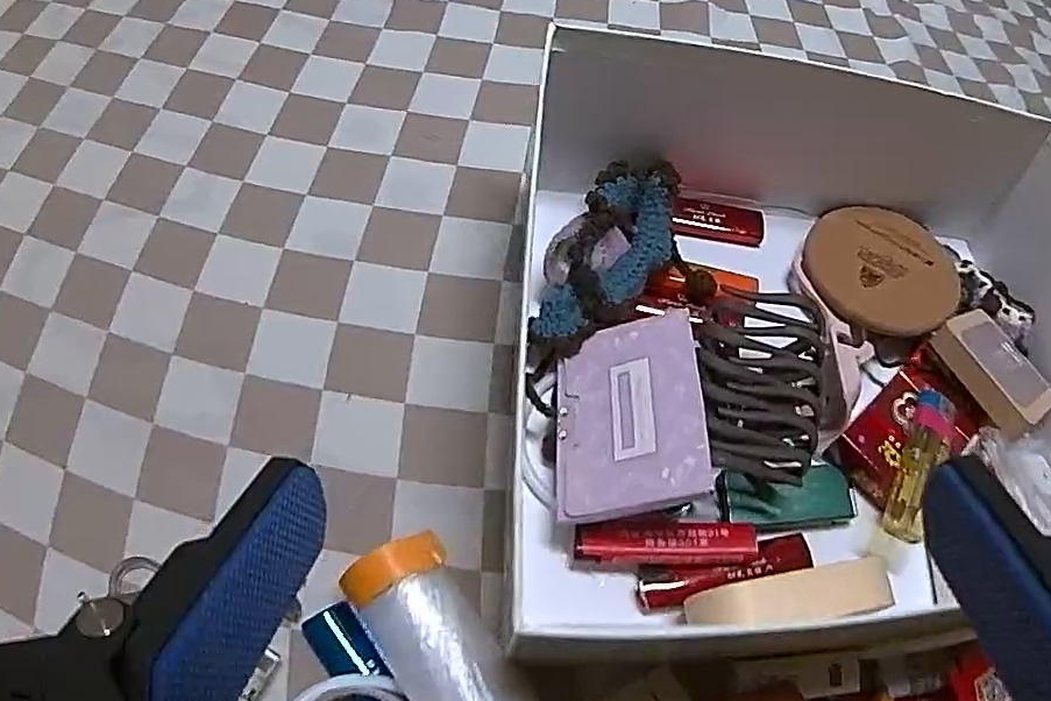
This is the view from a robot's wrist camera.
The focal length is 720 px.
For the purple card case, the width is 66 mm.
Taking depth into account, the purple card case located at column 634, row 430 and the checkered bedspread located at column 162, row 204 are 285 mm apart.
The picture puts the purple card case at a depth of 294 mm.
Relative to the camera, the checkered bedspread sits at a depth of 340 mm.
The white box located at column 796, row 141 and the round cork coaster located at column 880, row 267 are 86 mm apart.
